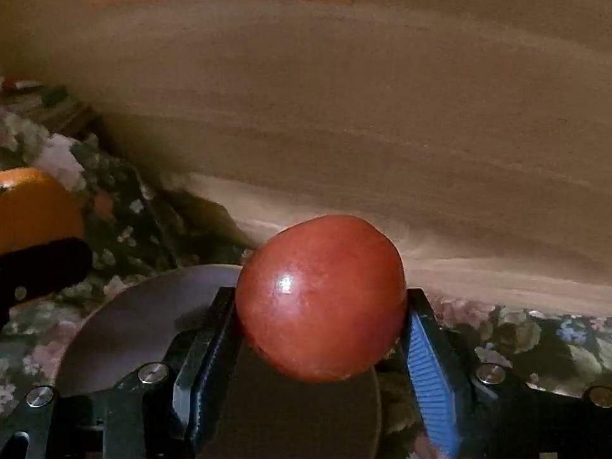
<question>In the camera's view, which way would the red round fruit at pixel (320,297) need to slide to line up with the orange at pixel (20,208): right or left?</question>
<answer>Left.</answer>
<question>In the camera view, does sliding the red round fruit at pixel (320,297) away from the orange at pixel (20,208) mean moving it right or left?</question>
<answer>Right.</answer>
